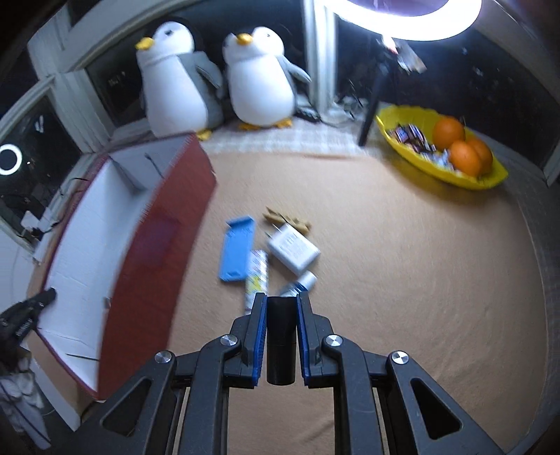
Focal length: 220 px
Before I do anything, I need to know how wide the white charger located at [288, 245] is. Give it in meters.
0.051 meters.
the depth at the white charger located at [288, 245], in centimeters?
23.0 centimeters.
